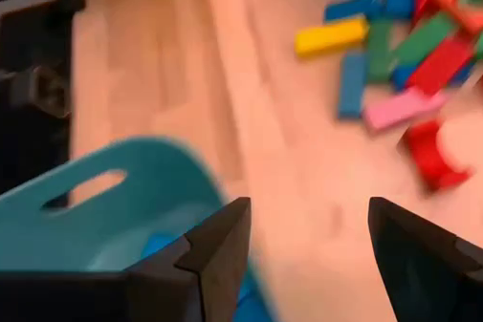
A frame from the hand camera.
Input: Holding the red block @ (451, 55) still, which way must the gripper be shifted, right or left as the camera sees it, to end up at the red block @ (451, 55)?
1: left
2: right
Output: 2
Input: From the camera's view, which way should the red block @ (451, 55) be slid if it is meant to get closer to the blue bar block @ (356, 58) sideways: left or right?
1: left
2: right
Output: 1
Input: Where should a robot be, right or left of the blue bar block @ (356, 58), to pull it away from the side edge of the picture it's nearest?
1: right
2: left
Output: 2
